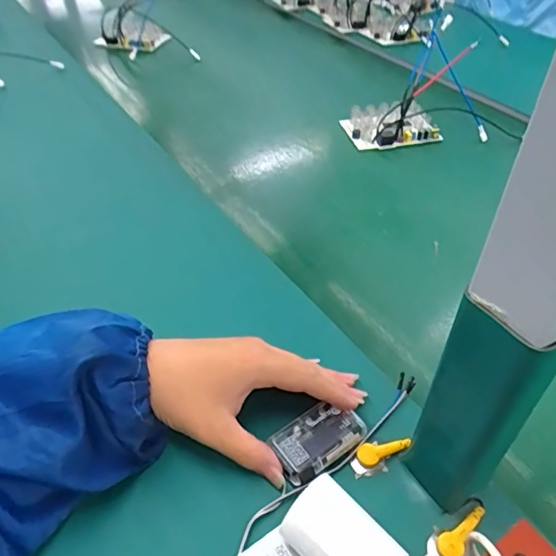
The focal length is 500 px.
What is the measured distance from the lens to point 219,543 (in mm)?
314

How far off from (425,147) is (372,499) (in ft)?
1.706

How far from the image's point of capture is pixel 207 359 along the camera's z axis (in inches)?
13.70

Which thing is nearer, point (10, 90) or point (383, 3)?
point (10, 90)

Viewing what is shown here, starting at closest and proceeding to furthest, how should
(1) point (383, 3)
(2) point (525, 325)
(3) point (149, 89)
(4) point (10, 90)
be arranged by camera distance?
(2) point (525, 325), (4) point (10, 90), (3) point (149, 89), (1) point (383, 3)

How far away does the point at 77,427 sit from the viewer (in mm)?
304

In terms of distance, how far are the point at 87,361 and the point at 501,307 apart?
23.1 centimetres

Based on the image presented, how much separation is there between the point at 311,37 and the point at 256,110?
0.603 ft

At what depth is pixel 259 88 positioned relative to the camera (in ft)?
3.411

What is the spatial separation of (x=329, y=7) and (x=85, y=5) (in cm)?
122.5

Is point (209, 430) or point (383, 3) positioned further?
point (383, 3)

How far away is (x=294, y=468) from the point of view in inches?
13.32

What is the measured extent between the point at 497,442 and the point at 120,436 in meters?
0.227

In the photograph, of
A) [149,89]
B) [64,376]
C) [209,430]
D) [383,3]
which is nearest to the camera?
[64,376]

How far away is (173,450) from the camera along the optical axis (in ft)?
1.191

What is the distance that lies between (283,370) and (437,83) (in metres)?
0.529

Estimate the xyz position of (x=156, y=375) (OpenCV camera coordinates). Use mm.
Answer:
(-83, 66, 341)

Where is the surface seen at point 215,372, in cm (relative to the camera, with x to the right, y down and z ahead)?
(-4.3, 6.4, 34.4)

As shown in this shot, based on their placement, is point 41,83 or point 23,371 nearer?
point 23,371

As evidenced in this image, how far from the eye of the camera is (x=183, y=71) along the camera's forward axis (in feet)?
3.153

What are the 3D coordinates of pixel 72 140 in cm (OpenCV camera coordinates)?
(-38.6, -25.8, 94.3)

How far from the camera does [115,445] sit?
13.26 inches

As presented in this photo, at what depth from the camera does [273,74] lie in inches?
39.72
